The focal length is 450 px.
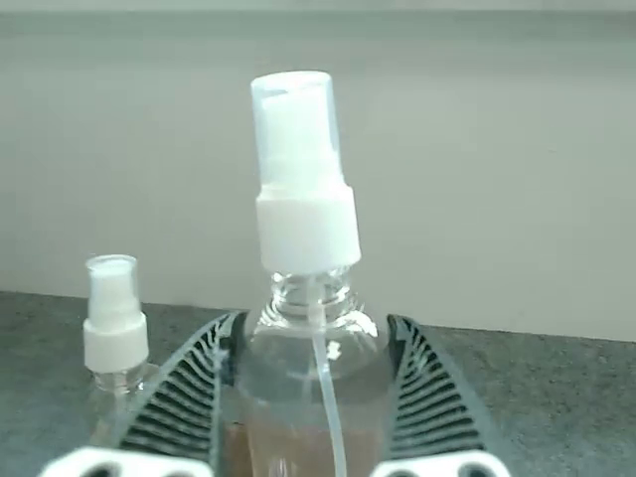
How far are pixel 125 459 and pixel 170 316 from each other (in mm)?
340

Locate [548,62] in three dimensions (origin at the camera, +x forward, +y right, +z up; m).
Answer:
(0.288, 0.140, 0.113)

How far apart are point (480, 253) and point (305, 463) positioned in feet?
0.908

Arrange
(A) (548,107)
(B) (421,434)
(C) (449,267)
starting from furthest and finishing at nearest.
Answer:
(C) (449,267)
(A) (548,107)
(B) (421,434)

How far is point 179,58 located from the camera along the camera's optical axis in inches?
12.68

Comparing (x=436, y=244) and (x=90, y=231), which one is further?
(x=90, y=231)

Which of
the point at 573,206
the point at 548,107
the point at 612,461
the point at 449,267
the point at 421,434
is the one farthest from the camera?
the point at 449,267

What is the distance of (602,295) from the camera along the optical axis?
1.143 feet

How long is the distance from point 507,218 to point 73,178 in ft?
1.151

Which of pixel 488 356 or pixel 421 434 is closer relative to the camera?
pixel 421 434

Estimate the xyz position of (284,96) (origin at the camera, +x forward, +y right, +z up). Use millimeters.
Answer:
(86, -9, 27)

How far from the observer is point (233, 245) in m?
0.379

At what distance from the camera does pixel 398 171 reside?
1.091ft

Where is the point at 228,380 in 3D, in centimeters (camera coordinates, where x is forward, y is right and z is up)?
(10.3, -2.3, -3.2)

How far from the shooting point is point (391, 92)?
0.310 metres

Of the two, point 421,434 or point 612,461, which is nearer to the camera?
point 421,434

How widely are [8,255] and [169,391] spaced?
0.425m

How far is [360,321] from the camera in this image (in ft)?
0.342

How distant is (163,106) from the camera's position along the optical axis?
339 mm

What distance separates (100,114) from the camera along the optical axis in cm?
34.9

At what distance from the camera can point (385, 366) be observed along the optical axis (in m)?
0.105

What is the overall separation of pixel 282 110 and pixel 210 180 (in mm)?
285

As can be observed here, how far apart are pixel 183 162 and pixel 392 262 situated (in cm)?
18.5
